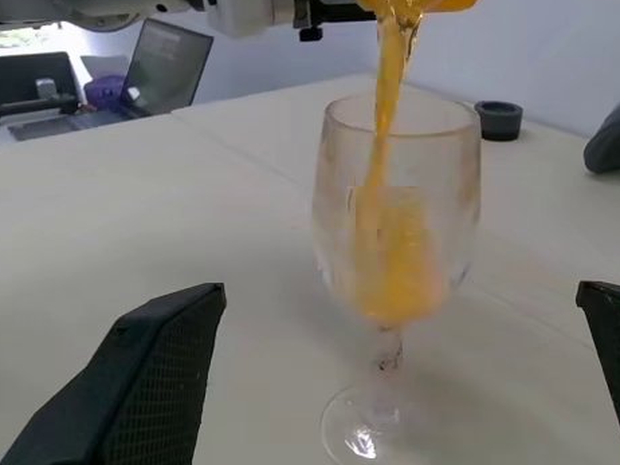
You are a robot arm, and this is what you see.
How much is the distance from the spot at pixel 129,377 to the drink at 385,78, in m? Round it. 0.16 m
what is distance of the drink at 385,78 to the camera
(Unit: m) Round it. 0.19 m
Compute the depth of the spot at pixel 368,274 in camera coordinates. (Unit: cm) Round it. 20 cm
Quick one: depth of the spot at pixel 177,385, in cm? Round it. 8 cm
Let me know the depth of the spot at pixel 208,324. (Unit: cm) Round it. 9 cm
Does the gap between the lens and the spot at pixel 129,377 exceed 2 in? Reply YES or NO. YES
